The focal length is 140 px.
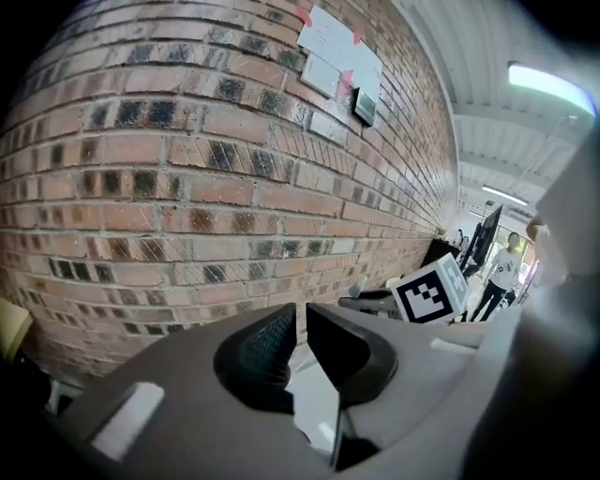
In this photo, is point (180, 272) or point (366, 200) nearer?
point (180, 272)

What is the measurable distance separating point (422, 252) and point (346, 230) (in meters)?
1.752

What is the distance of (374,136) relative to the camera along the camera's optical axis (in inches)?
14.20

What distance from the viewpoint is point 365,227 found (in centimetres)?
50.3

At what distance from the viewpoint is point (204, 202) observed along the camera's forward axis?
222mm

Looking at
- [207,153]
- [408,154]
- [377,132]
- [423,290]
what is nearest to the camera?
[423,290]

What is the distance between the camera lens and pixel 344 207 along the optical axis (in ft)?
1.334

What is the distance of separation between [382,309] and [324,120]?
39.1cm

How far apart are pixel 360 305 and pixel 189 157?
36.9cm

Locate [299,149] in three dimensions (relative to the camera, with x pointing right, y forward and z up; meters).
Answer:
(-0.003, 0.271, 0.189)

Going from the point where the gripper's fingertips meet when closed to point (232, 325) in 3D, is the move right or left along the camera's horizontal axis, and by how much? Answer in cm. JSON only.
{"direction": "left", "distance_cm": 4.5}

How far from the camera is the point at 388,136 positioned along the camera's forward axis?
395 mm

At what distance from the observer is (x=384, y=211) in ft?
1.780

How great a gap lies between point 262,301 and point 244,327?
355mm

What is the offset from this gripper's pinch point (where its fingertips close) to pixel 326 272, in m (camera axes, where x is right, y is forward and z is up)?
(0.083, 0.375, -0.067)

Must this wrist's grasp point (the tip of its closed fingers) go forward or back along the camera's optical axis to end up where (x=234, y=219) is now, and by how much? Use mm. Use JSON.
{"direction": "forward", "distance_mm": 153}

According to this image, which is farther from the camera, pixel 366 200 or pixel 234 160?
pixel 366 200

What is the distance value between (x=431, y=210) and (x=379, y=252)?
1055mm

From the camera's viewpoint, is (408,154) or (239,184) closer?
(239,184)

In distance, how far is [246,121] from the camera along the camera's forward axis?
7.85 inches

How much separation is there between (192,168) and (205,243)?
141mm

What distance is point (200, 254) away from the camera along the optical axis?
0.819ft

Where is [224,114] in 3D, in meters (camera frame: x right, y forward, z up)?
(-0.129, 0.177, 0.210)

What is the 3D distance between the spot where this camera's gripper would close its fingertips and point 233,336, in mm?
67

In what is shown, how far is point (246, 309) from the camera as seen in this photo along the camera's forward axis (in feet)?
1.193

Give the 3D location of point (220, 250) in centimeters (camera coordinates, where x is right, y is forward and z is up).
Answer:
(-16.6, 27.1, -2.6)

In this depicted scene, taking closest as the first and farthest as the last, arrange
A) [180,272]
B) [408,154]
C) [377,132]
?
[180,272] → [377,132] → [408,154]
